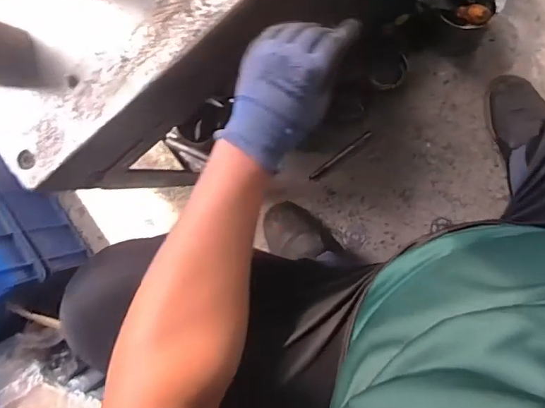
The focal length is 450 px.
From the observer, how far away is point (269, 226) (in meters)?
0.90

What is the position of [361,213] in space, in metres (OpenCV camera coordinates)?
(0.178, 0.017, 0.880)

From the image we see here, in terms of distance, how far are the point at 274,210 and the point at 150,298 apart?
19.09 inches

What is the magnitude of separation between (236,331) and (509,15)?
2.491ft

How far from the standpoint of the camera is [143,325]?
1.355 feet

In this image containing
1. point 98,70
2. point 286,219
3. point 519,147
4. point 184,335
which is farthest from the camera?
point 286,219

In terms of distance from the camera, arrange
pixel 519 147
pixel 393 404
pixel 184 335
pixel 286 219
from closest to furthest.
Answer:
pixel 393 404 < pixel 184 335 < pixel 519 147 < pixel 286 219

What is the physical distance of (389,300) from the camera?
428mm

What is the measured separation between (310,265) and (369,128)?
1.112 feet

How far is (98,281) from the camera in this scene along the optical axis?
51.0cm

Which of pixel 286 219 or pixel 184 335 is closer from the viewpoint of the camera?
pixel 184 335

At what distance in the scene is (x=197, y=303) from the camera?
0.42 meters

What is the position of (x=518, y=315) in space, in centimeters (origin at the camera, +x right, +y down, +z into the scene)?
(17.7, 8.0, 31.1)

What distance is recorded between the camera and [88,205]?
1031mm

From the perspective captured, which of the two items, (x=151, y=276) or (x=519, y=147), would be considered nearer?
(x=151, y=276)

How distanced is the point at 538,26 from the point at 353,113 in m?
0.39

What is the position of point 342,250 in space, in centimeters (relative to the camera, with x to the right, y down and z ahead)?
(14.3, 9.0, 89.8)

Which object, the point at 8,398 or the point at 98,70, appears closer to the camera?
the point at 98,70

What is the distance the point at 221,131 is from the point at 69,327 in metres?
0.24

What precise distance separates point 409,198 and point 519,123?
243 mm

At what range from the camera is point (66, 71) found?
1.723ft

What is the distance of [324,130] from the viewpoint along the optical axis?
0.86m

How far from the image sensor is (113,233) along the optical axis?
105.8 centimetres
